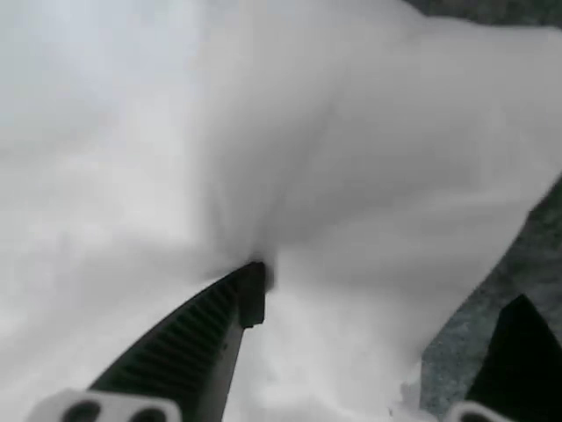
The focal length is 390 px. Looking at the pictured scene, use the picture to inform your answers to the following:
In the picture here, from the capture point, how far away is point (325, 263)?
125mm

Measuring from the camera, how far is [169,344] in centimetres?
9.3

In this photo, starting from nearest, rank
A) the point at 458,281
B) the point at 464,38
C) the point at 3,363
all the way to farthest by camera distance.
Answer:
the point at 464,38 < the point at 458,281 < the point at 3,363

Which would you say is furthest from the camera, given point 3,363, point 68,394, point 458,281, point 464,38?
point 3,363

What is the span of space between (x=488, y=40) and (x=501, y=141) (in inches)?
1.02

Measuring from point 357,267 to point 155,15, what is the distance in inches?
3.54

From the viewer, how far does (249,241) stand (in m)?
0.13

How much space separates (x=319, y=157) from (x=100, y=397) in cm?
7.7

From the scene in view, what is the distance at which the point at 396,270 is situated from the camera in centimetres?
12.3

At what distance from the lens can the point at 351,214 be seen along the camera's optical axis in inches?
4.68

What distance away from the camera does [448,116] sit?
4.05 inches

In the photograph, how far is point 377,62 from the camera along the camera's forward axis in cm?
9.9

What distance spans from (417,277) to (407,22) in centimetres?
7.2

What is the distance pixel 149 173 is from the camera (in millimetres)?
126

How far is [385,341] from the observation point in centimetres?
13.2

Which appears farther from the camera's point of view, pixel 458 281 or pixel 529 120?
pixel 458 281

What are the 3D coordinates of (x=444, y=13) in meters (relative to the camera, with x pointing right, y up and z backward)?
(0.036, 0.046, -0.093)

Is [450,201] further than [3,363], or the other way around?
[3,363]

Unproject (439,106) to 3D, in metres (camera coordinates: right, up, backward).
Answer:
(0.038, 0.027, -0.102)

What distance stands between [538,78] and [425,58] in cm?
2.8

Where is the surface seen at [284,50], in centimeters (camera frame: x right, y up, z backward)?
(-0.1, 4.0, -9.9)

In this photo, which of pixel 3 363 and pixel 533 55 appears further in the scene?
pixel 3 363

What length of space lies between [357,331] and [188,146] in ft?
0.26
